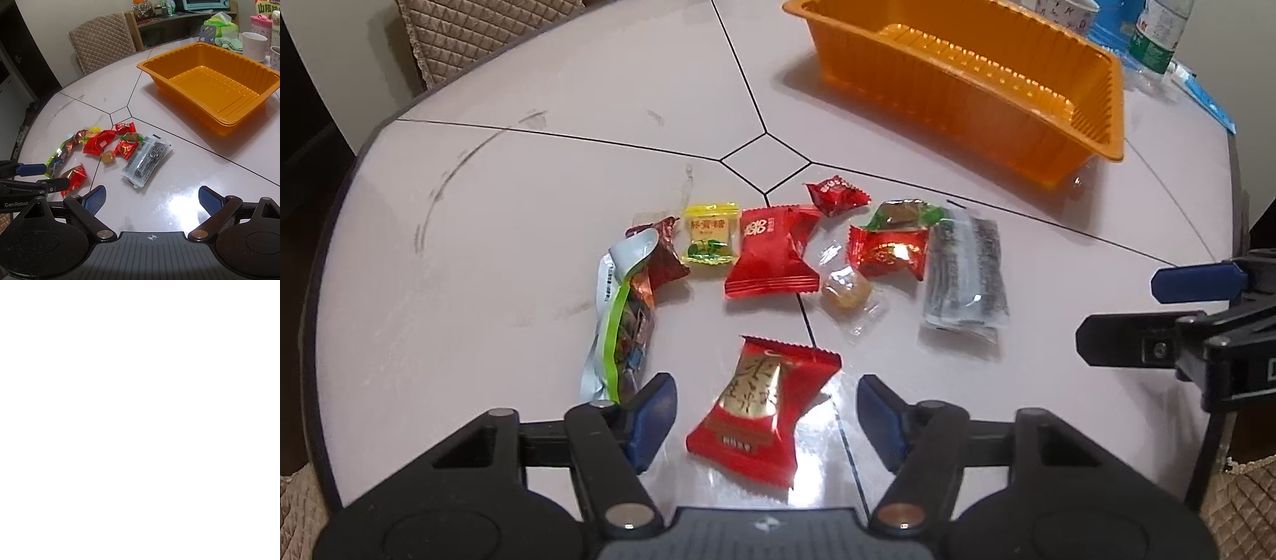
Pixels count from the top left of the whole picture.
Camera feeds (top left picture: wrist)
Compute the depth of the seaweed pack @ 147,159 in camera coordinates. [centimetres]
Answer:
23.9 centimetres.
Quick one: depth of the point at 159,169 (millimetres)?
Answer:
250 millimetres.
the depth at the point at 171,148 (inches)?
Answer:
10.5 inches.
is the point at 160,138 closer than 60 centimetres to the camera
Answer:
Yes.
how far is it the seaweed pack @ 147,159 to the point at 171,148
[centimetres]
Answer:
5.3 centimetres.
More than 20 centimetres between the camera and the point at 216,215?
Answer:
No.
